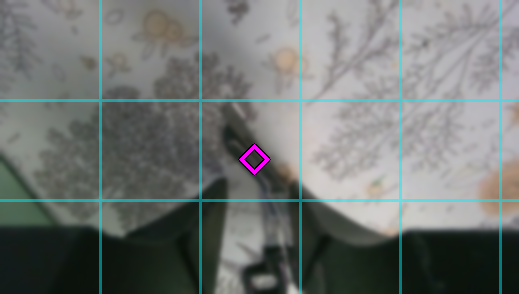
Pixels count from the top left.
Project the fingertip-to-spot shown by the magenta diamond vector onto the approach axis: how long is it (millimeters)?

6 mm forward.

